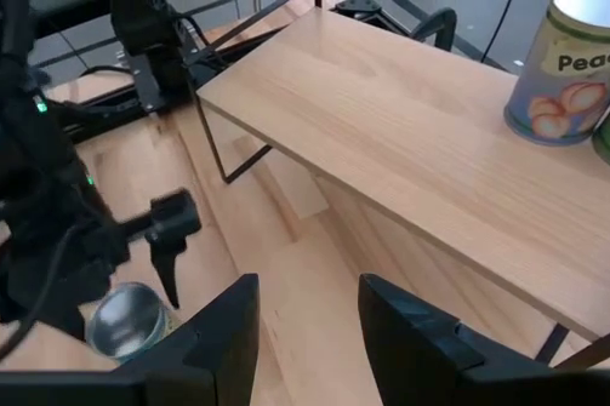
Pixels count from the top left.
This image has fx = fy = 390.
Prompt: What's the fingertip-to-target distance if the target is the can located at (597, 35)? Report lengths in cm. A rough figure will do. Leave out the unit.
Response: 26

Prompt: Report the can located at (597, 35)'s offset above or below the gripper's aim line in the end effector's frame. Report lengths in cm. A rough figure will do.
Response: 8 up

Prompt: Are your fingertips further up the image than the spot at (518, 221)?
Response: no

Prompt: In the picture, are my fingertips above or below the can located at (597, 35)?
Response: below

